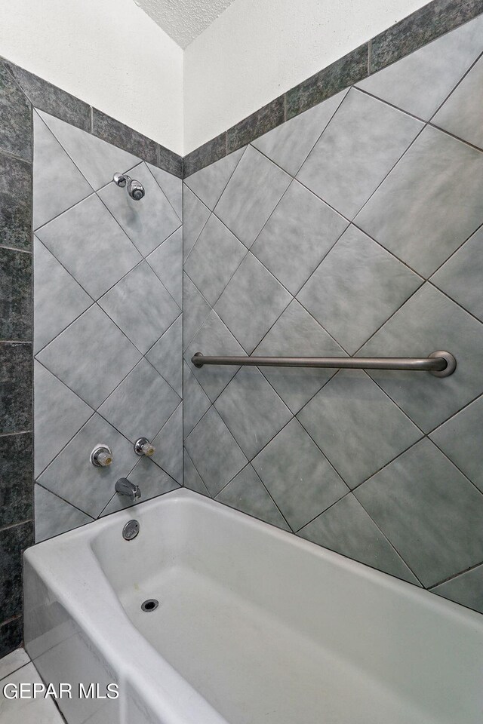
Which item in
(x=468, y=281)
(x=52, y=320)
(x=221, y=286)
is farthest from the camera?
(x=221, y=286)

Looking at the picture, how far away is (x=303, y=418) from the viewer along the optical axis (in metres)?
1.07

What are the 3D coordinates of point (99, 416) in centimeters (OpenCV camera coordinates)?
(-50, 19, 119)

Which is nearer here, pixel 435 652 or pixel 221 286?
pixel 435 652

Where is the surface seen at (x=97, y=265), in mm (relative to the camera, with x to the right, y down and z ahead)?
(-499, -337, 1176)

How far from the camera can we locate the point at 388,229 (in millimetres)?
888

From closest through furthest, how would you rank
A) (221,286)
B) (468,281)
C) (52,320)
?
(468,281) → (52,320) → (221,286)

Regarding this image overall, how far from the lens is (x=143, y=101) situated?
4.32ft

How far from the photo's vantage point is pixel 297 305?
108 centimetres

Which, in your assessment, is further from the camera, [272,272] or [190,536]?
[190,536]

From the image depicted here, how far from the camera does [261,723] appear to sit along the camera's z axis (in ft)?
2.66

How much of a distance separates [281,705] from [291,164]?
59.8 inches

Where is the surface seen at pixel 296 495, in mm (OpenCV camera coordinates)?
(179, 431, 1096)

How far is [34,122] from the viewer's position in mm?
1011

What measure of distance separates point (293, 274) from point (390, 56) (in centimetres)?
59

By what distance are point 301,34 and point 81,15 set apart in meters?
0.73

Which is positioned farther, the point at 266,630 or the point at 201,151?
the point at 201,151

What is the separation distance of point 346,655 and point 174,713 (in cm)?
63

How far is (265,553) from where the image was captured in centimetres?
113

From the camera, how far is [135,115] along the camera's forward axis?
1.29 meters

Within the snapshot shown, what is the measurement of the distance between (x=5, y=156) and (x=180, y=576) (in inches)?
59.8

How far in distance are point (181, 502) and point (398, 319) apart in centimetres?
108

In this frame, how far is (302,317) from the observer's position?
107cm
